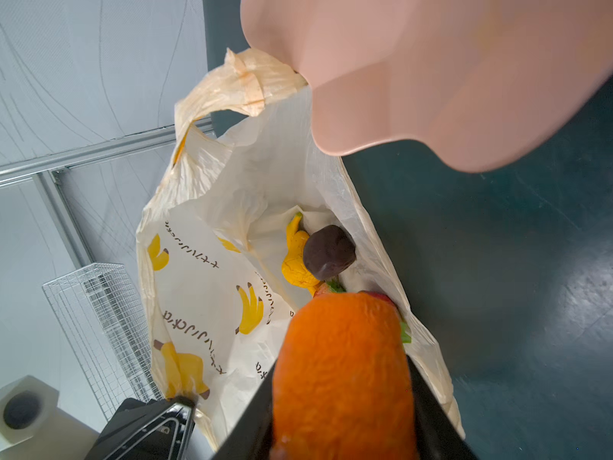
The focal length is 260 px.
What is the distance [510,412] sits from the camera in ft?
0.612

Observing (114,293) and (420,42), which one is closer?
(420,42)

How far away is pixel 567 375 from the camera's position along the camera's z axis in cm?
13.6

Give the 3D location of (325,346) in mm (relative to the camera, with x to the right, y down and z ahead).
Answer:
(6, 31, 74)

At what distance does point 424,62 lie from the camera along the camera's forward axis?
0.107 meters

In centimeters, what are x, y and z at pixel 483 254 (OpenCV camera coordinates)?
(11.7, 1.5, 15.6)

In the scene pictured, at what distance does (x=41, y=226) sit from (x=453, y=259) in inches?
34.21

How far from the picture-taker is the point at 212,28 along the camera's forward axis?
46.4 cm

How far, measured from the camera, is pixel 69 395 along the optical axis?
653 millimetres

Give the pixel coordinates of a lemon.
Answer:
[297,259]

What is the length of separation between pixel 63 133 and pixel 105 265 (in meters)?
0.287

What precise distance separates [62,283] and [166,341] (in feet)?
2.011

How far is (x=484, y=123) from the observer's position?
2.79 inches

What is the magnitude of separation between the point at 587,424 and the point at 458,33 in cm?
21.7

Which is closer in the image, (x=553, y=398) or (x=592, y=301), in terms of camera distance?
(x=592, y=301)

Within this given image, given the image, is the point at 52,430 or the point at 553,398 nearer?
the point at 553,398

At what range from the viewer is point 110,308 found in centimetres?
68.6

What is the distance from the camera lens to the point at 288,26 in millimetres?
165
